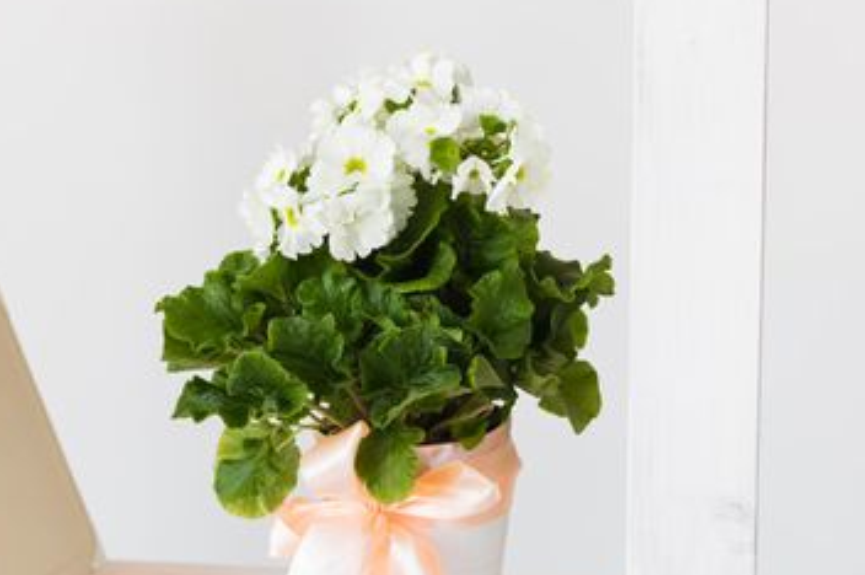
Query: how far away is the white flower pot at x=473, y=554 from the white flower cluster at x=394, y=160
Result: Best guess: 21 cm.
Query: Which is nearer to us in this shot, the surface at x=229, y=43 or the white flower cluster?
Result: The white flower cluster, by the look of it.
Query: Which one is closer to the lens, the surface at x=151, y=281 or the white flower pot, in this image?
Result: Going with the white flower pot.
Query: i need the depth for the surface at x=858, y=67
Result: Close to 204 cm.
